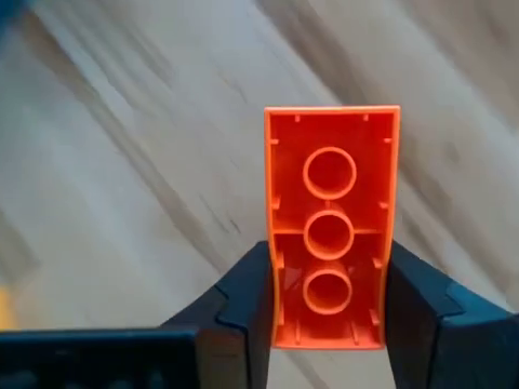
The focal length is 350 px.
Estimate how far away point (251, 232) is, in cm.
16.7
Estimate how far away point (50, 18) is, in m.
0.180
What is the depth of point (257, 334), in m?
0.075
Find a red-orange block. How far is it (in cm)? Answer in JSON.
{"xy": [330, 144], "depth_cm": 8.9}
